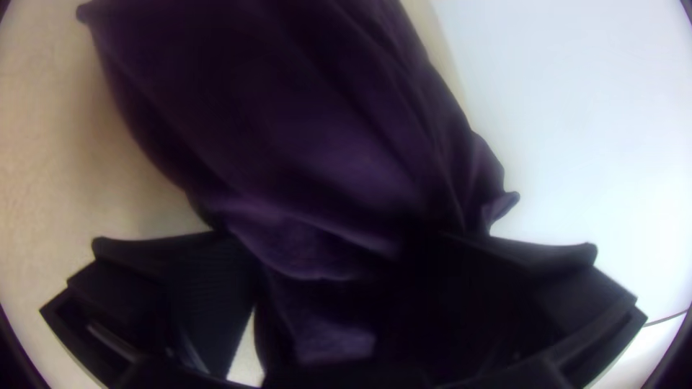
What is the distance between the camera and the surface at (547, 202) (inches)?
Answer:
16.0 in
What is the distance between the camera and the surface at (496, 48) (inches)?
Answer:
14.6 in
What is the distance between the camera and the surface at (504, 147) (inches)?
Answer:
17.4 in
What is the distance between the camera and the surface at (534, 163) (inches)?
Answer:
15.9 in
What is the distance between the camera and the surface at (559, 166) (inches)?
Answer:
14.3 in
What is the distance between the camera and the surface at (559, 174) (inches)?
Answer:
14.5 in
